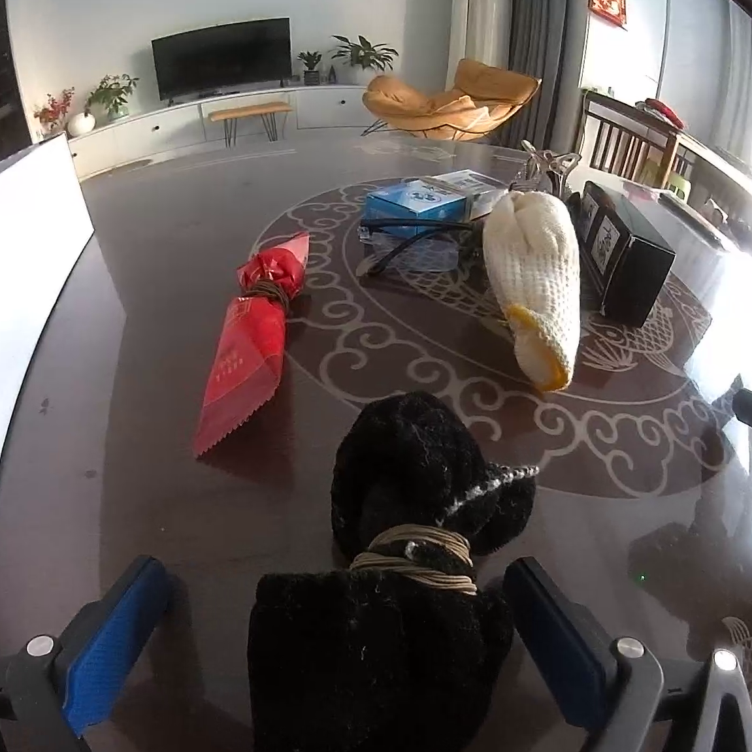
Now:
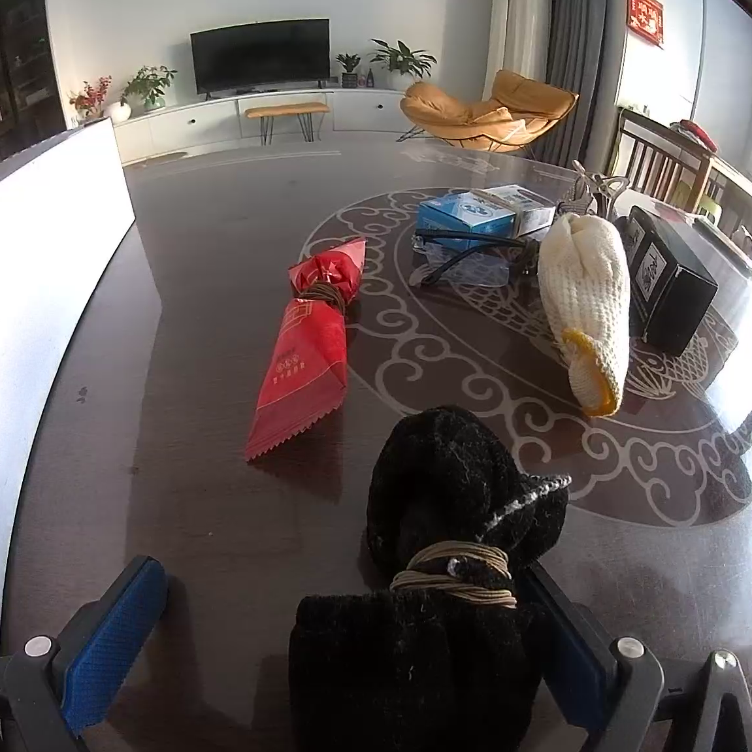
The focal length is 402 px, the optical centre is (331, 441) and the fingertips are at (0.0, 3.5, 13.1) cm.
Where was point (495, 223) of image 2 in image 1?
[444, 208]
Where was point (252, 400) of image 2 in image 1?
[201, 398]
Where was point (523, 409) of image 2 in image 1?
[470, 389]
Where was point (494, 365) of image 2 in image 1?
[441, 348]
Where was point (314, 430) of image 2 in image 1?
[258, 422]
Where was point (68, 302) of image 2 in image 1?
[27, 316]
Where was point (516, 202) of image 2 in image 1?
[467, 187]
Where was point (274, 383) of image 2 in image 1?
[217, 381]
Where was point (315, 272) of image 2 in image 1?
[257, 270]
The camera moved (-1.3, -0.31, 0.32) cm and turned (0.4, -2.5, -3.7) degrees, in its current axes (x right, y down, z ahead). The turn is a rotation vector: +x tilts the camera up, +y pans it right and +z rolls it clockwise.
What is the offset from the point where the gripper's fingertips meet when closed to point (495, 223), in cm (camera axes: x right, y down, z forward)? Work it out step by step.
In image 1: (444, 208)
Lens distortion: too large to triangulate
Depth: about 20.9 cm
Right of the camera: about 10.2 cm
Down from the camera: about -13.7 cm
Offset = (right, down, depth) - fingertips = (10.2, -13.7, 20.9) - (0.0, 3.5, 13.1) = (10.2, -17.2, 7.8) cm
Between the fingers? no
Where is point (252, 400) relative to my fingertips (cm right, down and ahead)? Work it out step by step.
In image 1: (201, 398)
Lens distortion: too large to triangulate
Depth: about 15.5 cm
Right of the camera = (x - centre x) * depth / focal length = (252 - 331) * 15.5 / 402 = -3.0 cm
Down from the camera = (y - centre y) * depth / focal length = (400 - 441) * 15.5 / 402 = -1.6 cm
Offset = (right, down, depth) - fingertips = (-3.0, -1.6, 15.5) - (0.0, 3.5, 13.1) = (-3.0, -5.1, 2.4) cm
Between the fingers? no
